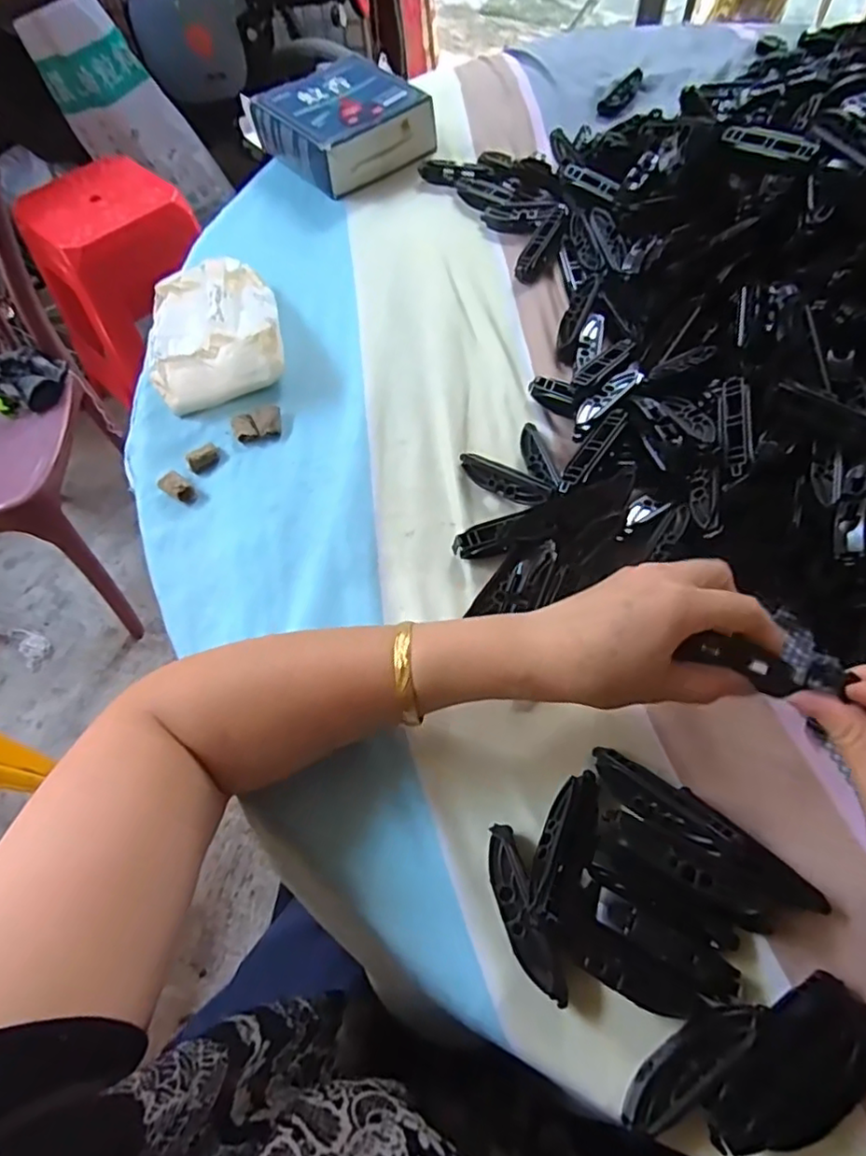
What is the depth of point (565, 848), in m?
0.302
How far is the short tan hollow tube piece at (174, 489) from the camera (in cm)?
44.8
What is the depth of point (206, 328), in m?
0.483
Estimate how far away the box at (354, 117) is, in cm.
64.3
